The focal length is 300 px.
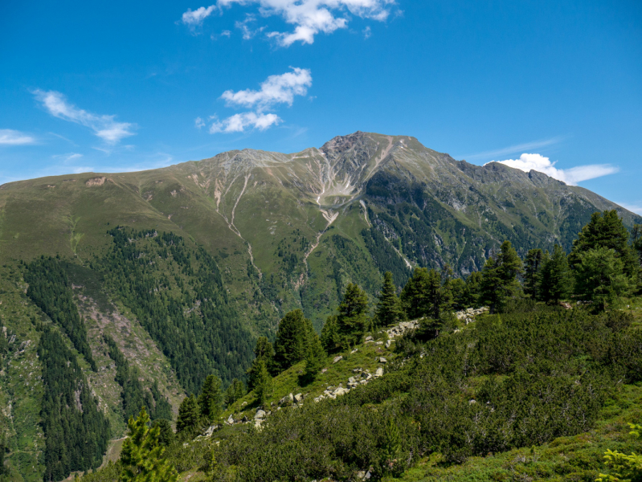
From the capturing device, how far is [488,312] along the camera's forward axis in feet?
176

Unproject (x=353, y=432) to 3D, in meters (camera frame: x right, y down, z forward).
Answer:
(2.43, 14.49, 22.45)

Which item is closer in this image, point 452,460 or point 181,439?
point 452,460

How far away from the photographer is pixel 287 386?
150 feet

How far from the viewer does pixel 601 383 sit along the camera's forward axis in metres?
21.9

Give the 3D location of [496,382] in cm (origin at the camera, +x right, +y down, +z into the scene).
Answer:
(1528, 1231, 2578)

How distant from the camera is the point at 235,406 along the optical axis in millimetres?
53906

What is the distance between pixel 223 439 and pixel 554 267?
52.6 meters

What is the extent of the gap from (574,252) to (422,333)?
133 ft

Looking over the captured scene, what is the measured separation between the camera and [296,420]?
2789 cm

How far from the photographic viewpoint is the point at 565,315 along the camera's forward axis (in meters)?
36.5

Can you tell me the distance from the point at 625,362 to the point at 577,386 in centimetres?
600

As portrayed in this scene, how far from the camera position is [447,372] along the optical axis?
29.4 metres

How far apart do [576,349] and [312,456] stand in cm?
2603

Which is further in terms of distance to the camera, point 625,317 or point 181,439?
point 181,439

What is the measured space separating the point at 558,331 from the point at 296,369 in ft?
129

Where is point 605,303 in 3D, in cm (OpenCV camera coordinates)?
(3610, 790, 3769)

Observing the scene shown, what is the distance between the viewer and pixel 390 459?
63.1 ft

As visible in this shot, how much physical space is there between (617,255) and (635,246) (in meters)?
18.6

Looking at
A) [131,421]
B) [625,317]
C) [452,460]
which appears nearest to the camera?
[452,460]

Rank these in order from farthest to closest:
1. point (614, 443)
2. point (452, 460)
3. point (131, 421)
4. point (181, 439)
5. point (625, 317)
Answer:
point (181, 439) → point (625, 317) → point (131, 421) → point (452, 460) → point (614, 443)

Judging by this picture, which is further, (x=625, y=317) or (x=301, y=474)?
(x=625, y=317)

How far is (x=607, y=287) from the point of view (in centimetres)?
3788
